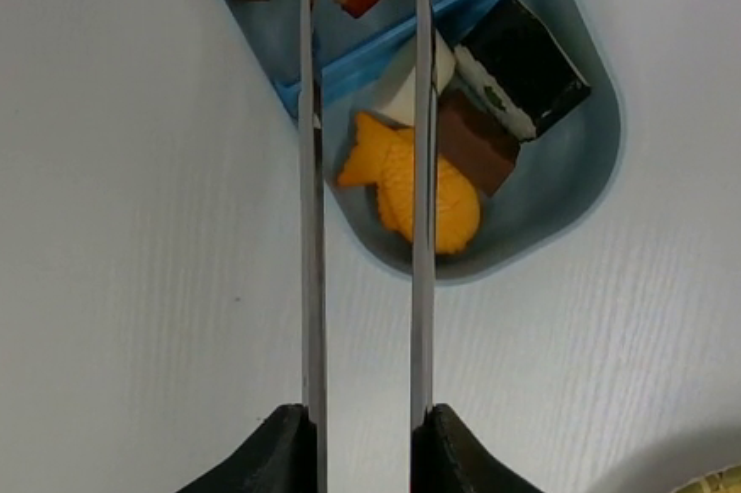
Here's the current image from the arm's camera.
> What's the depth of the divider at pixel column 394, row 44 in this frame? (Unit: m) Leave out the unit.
0.23
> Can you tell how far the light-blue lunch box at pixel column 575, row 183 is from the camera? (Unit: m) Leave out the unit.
0.24
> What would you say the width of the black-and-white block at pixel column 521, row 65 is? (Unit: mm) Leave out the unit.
40
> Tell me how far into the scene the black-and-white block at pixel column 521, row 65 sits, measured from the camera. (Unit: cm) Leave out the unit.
21
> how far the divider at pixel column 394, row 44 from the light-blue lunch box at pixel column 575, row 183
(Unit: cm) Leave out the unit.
8
